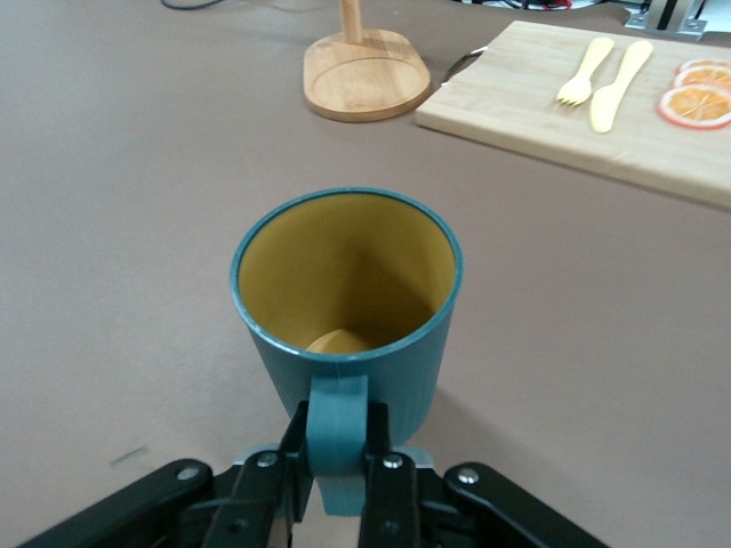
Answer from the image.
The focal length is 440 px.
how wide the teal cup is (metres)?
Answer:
0.073 metres
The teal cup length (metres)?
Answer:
0.111 metres
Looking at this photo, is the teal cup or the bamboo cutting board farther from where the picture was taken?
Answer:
the bamboo cutting board
